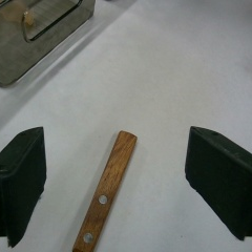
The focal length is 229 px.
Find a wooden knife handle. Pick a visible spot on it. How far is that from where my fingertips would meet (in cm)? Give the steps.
Where the fingertips would meet: pixel (116, 141), depth ≈ 11.4 cm
Wooden knife handle: pixel (106, 191), depth ≈ 16.5 cm
Ahead = object depth - fingertip depth = 16.5 - 11.4 = 5.1 cm
Right of the fingertips ≈ -0.3 cm
Down from the fingertips ≈ 4.0 cm
Distance = sqrt(ahead^2 + right^2 + down^2) = sqrt(5.1^2 + (-0.3)^2 + 4.0^2) = 6.5 cm
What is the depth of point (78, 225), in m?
0.16
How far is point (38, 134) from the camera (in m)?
0.09
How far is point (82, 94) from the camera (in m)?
0.22
